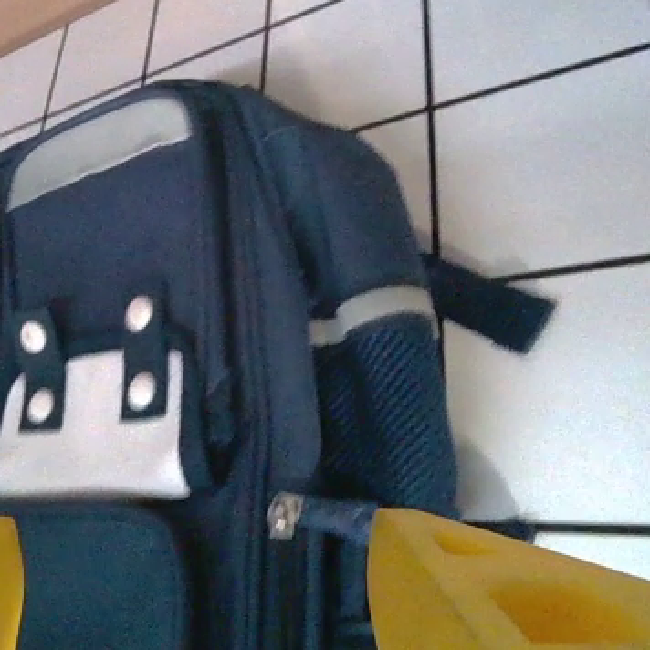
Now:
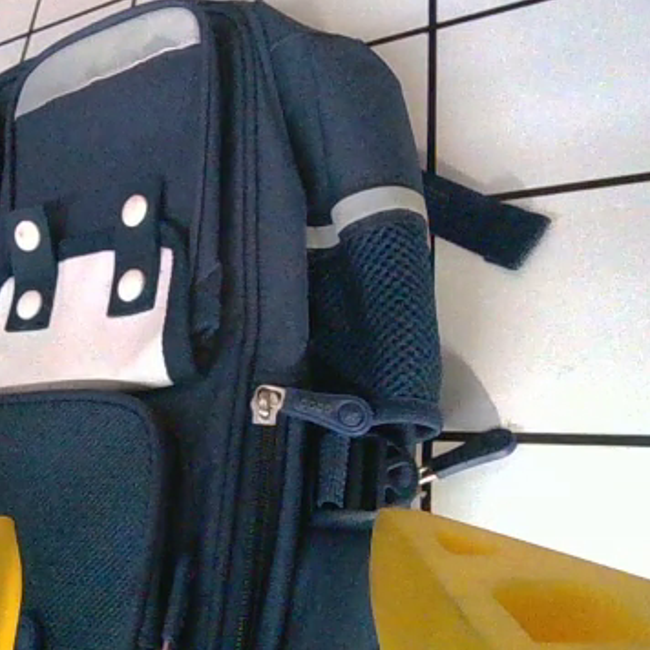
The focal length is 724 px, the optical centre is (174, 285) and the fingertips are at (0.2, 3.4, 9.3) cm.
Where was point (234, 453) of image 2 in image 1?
[255, 567]
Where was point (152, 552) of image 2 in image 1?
out of view
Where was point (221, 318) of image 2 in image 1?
[234, 428]
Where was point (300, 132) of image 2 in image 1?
[300, 226]
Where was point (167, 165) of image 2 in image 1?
[167, 265]
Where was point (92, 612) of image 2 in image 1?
out of view
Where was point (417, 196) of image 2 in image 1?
[422, 292]
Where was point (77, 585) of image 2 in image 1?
out of view
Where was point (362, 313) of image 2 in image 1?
[372, 414]
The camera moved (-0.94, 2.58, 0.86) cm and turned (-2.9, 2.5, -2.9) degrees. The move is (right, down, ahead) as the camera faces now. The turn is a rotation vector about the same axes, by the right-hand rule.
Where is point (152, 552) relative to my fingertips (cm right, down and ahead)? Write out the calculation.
Match in image 1: out of view, so can't triangulate
Depth by eye ≈ 23.1 cm
Right of the camera = (x - centre x) · depth / focal length = (152 - 174) · 23.1 / 724 = -0.7 cm
Down from the camera = (y - centre y) · depth / focal length = (552 - 285) · 23.1 / 724 = 8.5 cm
Offset = (right, down, depth) - fingertips = (-0.7, 8.5, 23.1) - (0.2, 3.4, 9.3) = (-0.9, 5.1, 13.8) cm
Is that point where the fingertips would close? no
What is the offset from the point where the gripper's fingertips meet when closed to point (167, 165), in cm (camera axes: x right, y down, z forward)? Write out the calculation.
Match in image 1: (167, 265)
Lens distortion: small
Corrected for the turn = (167, 265) rotated by (2.9, -2.5, 2.9) degrees = (137, 227)
Shift in y = 227 - 165 = 62 px
Pixels from centre = 227 - 285 = -58 px
Depth = (focal length · move down - pixels from centre · move ahead) / shift = (724 · 2.58 - (-58) · 0.86) / 62 = (1867.92 - (-49.88)) / 62 = 1917.8 / 62 = 30.9 cm
Right of the camera = (x - centre x) · depth / focal length = (167 - 174) · 30.9 / 724 = -0.3 cm
Down from the camera = (y - centre y) · depth / focal length = (165 - 285) · 30.9 / 724 = -5.1 cm
Offset = (right, down, depth) - fingertips = (-0.3, -5.1, 30.9) - (0.2, 3.4, 9.3) = (-0.5, -8.5, 21.6) cm
Is that point where the fingertips would close? no
